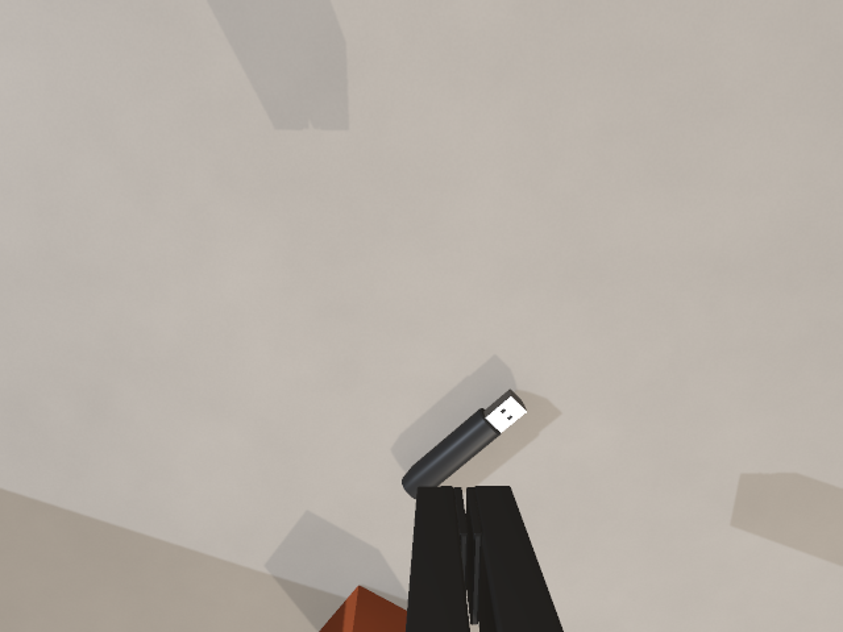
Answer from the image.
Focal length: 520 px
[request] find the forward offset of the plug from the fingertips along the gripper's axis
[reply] 6 cm
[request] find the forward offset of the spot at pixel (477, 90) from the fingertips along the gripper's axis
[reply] 7 cm
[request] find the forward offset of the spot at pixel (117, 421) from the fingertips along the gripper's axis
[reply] 7 cm
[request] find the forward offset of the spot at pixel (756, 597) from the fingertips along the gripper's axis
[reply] 7 cm
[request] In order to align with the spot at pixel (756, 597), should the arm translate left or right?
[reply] Right
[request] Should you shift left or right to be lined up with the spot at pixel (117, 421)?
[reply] Left
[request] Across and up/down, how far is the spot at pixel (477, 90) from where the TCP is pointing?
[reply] 1 cm right, 10 cm up
